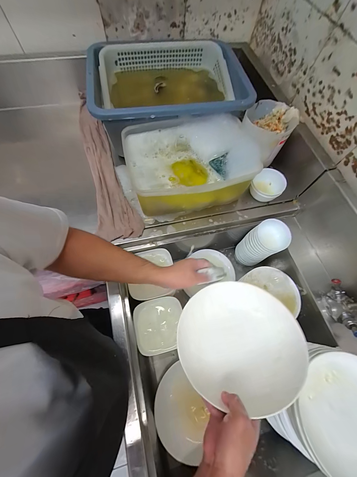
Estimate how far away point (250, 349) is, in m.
0.405
